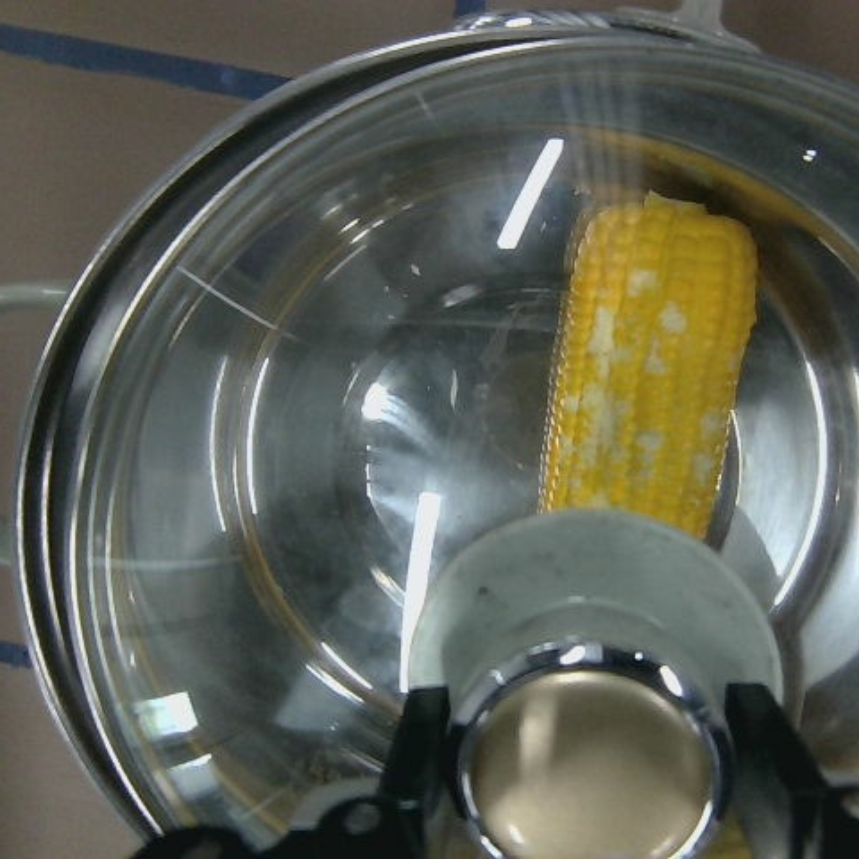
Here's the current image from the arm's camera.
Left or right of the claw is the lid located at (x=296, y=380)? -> Hmm, left.
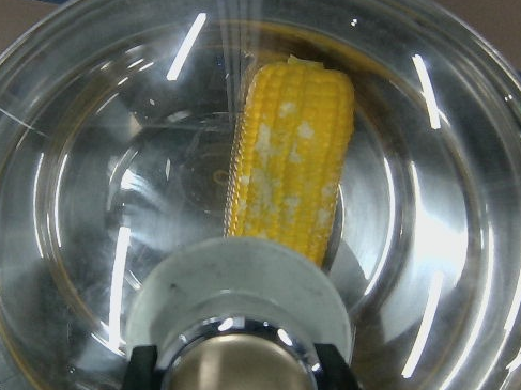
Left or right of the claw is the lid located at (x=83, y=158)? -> Hmm, left.
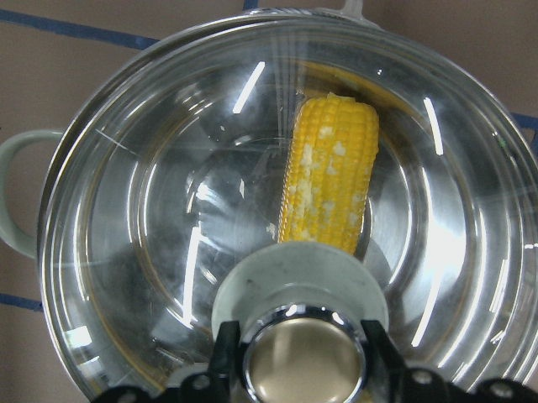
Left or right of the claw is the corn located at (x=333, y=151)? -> Hmm, right.
